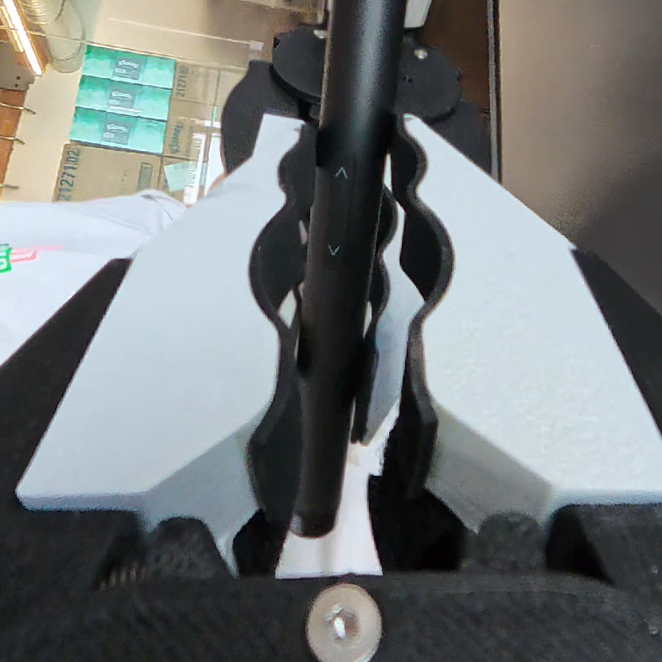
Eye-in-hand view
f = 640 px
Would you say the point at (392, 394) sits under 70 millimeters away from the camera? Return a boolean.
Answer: false
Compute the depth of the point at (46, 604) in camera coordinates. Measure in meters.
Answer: 0.06 meters from the camera.
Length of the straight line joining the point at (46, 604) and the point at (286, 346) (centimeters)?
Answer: About 3 centimeters apart.
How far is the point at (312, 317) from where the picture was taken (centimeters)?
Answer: Approximately 15 centimeters.
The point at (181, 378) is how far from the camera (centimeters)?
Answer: Somewhere near 8 centimeters.
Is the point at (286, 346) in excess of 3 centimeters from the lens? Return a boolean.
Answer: true
